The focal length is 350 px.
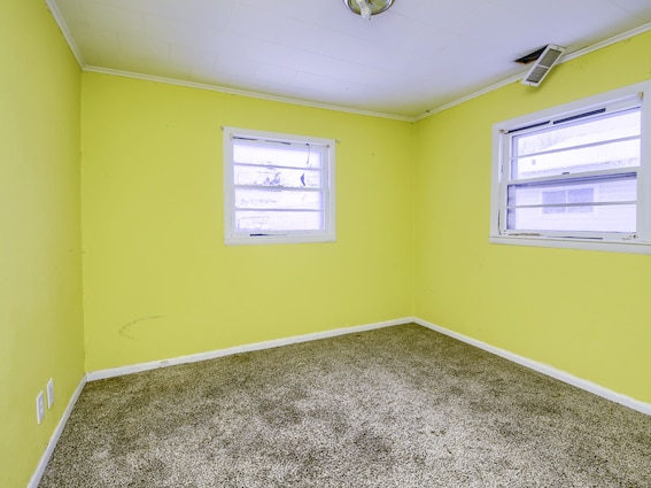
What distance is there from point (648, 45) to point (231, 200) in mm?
3160

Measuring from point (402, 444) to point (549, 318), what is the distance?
5.34ft

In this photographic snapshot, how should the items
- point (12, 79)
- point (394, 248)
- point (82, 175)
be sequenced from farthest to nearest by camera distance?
point (394, 248) → point (82, 175) → point (12, 79)

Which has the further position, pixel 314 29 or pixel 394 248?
pixel 394 248

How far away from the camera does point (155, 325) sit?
2.97 m

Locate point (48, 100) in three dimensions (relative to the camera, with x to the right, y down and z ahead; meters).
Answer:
(-1.50, -0.78, 1.98)

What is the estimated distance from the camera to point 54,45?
2069mm

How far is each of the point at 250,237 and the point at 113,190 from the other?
1134 mm

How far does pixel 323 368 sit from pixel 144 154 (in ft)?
7.43

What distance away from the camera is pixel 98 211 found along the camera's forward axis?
277 cm

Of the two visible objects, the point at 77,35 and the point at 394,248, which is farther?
the point at 394,248

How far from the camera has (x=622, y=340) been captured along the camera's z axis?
2.23 metres

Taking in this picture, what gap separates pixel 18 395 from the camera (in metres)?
1.52

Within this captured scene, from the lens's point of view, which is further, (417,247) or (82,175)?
(417,247)

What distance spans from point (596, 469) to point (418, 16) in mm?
2564

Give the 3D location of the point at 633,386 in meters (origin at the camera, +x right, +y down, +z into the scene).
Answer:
(1.99, 0.92, 2.18)

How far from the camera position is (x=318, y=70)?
9.03 feet

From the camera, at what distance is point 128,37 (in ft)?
7.58

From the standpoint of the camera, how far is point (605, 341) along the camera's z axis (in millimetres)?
2319

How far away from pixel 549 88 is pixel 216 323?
3.33m

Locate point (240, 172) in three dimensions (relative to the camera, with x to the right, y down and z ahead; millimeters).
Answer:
(-776, -657, 3281)

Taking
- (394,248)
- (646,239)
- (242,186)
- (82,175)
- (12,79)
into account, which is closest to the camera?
(12,79)

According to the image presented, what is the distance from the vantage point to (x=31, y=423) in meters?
1.65
